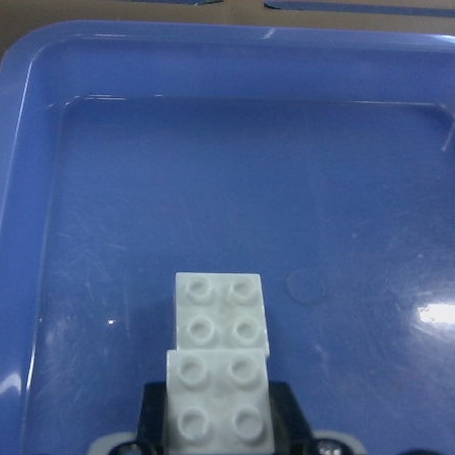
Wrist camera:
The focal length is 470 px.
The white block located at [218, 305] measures 1.2 inches across.
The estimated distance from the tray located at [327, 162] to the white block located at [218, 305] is 4.4 inches.
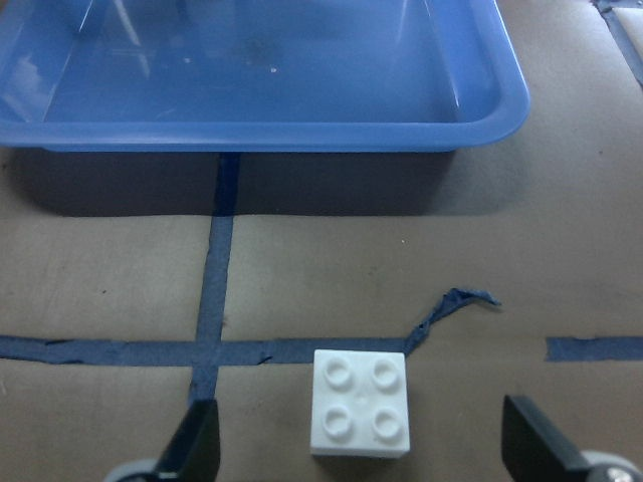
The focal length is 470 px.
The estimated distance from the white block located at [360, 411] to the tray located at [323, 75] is 7.4 inches.
